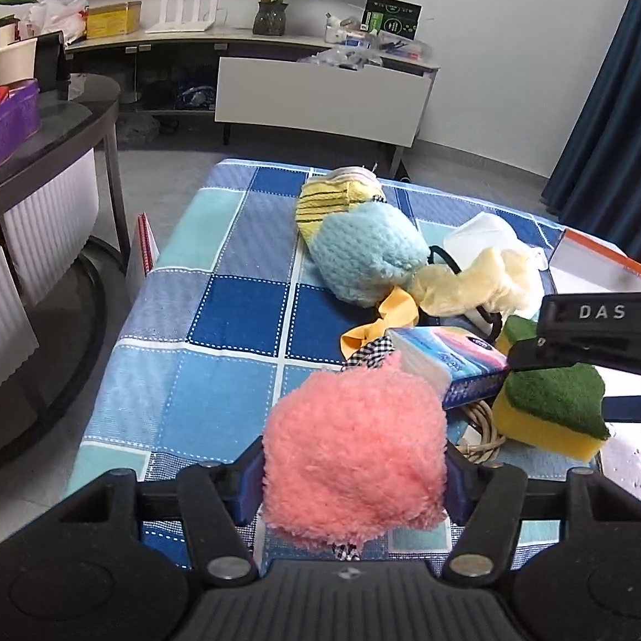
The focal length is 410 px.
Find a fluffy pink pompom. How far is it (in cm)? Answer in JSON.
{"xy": [353, 460], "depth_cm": 11.3}
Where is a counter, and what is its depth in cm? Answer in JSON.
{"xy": [221, 317], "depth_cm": 26.2}
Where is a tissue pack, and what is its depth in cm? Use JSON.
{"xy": [452, 360], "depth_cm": 21.2}
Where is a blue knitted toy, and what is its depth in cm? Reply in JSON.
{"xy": [364, 256], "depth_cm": 24.4}
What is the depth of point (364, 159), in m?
1.401
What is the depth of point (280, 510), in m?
0.113
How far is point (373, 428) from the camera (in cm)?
11.6
